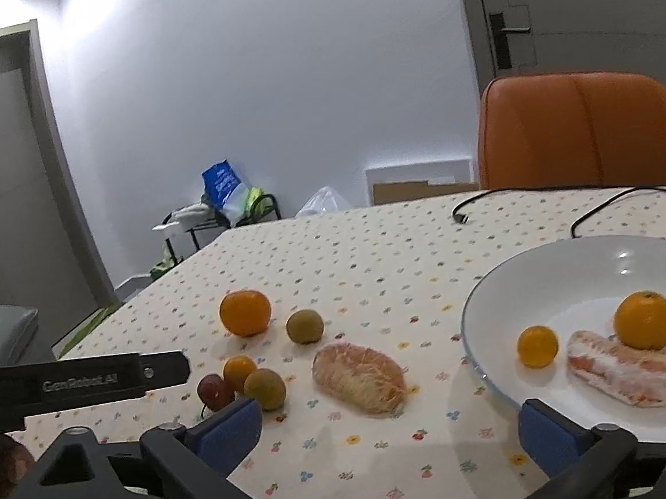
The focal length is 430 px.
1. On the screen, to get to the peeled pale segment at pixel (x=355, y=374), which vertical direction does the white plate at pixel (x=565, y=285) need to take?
Down
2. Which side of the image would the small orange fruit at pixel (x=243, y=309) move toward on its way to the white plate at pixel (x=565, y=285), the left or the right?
Right
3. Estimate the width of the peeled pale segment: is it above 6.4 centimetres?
Nope
